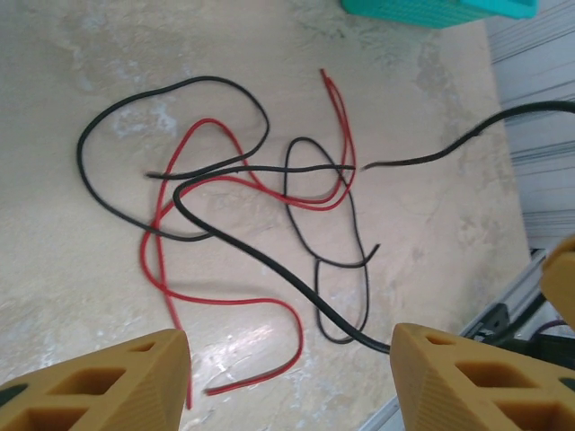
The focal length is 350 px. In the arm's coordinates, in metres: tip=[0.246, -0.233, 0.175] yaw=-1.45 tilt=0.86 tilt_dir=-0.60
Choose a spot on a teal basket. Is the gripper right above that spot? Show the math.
Teal basket: at (436, 13)
Where the gripper would land: (132, 296)
Gap right in the picture ≈ 0.279 m
Gap up in the picture ≈ 0.293 m
Picture right, in the arm's axes = (cos(yaw), sin(yaw)) = (cos(-1.45), sin(-1.45)) = (0.121, -0.993)
Picture up, in the arm's axes = (-sin(yaw), cos(yaw)) = (0.993, 0.121)
Move = gap right · picture right + gap up · picture up = 0.279 · (0.121, -0.993) + 0.293 · (0.993, 0.121) = (0.325, -0.242) m
Target = tip + move = (0.246, -0.233) + (0.325, -0.242) = (0.571, -0.475) m
Length of the move = √(0.325² + (-0.242)²) = 0.405 m
Lined up (within 0.02 m)? 0.405 ≥ 0.02, so no
